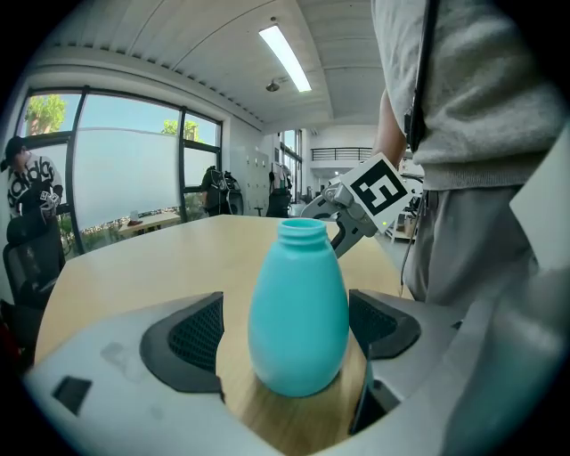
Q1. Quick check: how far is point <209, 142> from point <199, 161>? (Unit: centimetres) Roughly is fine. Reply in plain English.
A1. approx 52 centimeters

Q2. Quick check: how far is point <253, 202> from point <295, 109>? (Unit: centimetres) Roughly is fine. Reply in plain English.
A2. approx 243 centimeters

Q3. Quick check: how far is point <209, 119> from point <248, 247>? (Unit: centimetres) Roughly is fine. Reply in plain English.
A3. approx 326 centimeters

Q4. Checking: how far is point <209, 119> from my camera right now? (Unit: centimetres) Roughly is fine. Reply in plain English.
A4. Roughly 214 centimeters.

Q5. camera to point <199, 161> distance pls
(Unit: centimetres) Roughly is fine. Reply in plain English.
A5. It's roughly 221 centimeters from the lens.

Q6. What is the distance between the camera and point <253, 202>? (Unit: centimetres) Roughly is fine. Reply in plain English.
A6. 284 centimeters from the camera.

